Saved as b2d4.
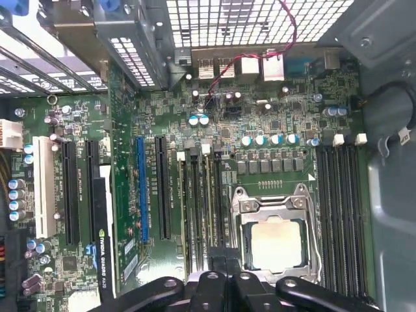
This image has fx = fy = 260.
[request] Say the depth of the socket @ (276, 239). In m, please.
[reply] Around 0.223 m.
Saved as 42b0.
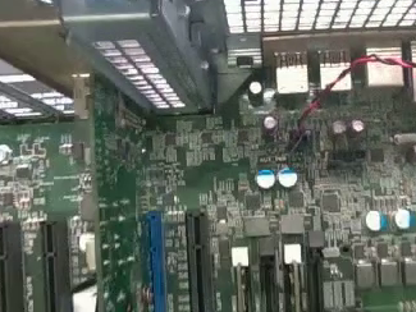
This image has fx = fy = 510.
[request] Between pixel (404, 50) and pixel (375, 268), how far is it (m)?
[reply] Around 0.091 m.
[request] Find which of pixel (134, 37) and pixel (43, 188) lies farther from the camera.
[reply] Pixel (43, 188).
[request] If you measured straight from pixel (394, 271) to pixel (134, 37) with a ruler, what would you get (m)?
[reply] Around 0.143 m.
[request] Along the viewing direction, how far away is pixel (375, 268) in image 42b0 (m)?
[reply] Around 0.209 m.
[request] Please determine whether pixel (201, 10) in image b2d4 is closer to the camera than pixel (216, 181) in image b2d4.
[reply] Yes.
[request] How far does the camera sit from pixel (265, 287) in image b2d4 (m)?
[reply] Around 0.104 m.
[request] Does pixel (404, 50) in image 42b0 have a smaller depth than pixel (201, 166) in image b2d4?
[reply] Yes.
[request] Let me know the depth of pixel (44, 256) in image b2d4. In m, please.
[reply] Around 0.224 m.
